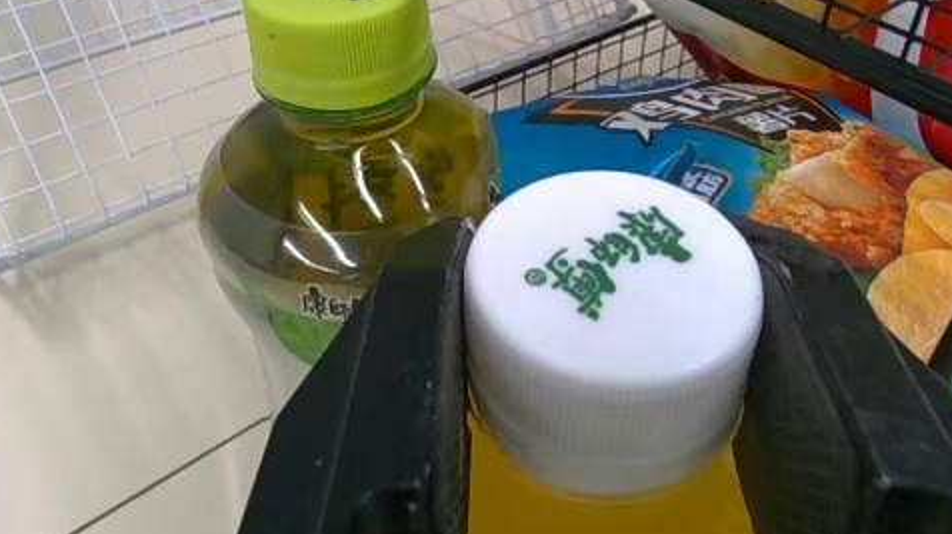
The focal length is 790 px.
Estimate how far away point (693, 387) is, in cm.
7.3
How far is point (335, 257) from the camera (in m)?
0.136
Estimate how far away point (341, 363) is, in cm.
6.7
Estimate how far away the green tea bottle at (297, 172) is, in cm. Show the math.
True size ≈ 5.6 cm
Opposite edges: (199, 215), (469, 99)
Apparent size = √((469 − 199)² + (215 − 99)²) = 294 px
Distance from the camera = focal length × true size / apparent size = 790 × 5.6 / 294 = 15.0 cm
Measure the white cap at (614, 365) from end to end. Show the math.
True size ≈ 3.5 cm
Opposite edges: (614, 173), (614, 493)
Apparent size = 493 − 173 = 320 px
